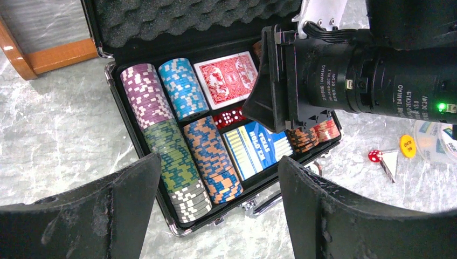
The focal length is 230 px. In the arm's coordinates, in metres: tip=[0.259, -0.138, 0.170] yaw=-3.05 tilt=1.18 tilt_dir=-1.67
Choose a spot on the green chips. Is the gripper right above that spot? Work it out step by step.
Green chips: pixel (170, 154)
Spot straight below the gripper: (177, 170)
Gap right in the image ≈ -0.009 m
Gap up in the image ≈ 0.017 m
Image right, in the arm's axes = (cos(yaw), sin(yaw)) = (cos(-3.05), sin(-3.05)) = (-0.996, -0.091)
Image up, in the arm's axes = (-sin(yaw), cos(yaw)) = (0.091, -0.996)
Move = gap right * image right + gap up * image up = -0.009 * (-0.996, -0.091) + 0.017 * (0.091, -0.996) = (0.011, -0.016) m
Goal = tip + move = (0.259, -0.138) + (0.011, -0.016) = (0.270, -0.154) m
Distance to move = sqrt(0.011^2 + (-0.016)^2) = 0.019 m
Lined up (within 0.02 m)? 0.019 < 0.02, so yes
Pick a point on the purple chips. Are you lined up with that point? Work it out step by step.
Purple chips: pixel (143, 94)
Spot straight below the gripper: (177, 170)
Gap right in the image ≈ -0.043 m
Gap up in the image ≈ 0.077 m
Image right, in the arm's axes = (cos(yaw), sin(yaw)) = (cos(-3.05), sin(-3.05)) = (-0.996, -0.091)
Image up, in the arm's axes = (-sin(yaw), cos(yaw)) = (0.091, -0.996)
Move = gap right * image right + gap up * image up = -0.043 * (-0.996, -0.091) + 0.077 * (0.091, -0.996) = (0.050, -0.073) m
Goal = tip + move = (0.259, -0.138) + (0.050, -0.073) = (0.309, -0.211) m
Distance to move = sqrt(0.050^2 + (-0.073)^2) = 0.088 m
Lined up (within 0.02 m)? 0.088 >= 0.02, so no
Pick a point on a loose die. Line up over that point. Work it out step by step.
Loose die: pixel (373, 155)
Spot straight below the gripper: (177, 170)
Gap right in the image ≈ 0.375 m
Gap up in the image ≈ 0.047 m
Image right, in the arm's axes = (cos(yaw), sin(yaw)) = (cos(-3.05), sin(-3.05)) = (-0.996, -0.091)
Image up, in the arm's axes = (-sin(yaw), cos(yaw)) = (0.091, -0.996)
Move = gap right * image right + gap up * image up = 0.375 * (-0.996, -0.091) + 0.047 * (0.091, -0.996) = (-0.369, -0.081) m
Goal = tip + move = (0.259, -0.138) + (-0.369, -0.081) = (-0.110, -0.219) m
Distance to move = sqrt((-0.369)^2 + (-0.081)^2) = 0.378 m
Already lined up (within 0.02 m)? 0.378 >= 0.02, so no
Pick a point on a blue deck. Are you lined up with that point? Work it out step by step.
Blue deck: pixel (258, 148)
Spot straight below the gripper: (177, 170)
Gap right in the image ≈ 0.111 m
Gap up in the image ≈ 0.035 m
Image right, in the arm's axes = (cos(yaw), sin(yaw)) = (cos(-3.05), sin(-3.05)) = (-0.996, -0.091)
Image up, in the arm's axes = (-sin(yaw), cos(yaw)) = (0.091, -0.996)
Move = gap right * image right + gap up * image up = 0.111 * (-0.996, -0.091) + 0.035 * (0.091, -0.996) = (-0.107, -0.045) m
Goal = tip + move = (0.259, -0.138) + (-0.107, -0.045) = (0.152, -0.183) m
Distance to move = sqrt((-0.107)^2 + (-0.045)^2) = 0.116 m
Lined up (within 0.02 m)? 0.116 >= 0.02, so no
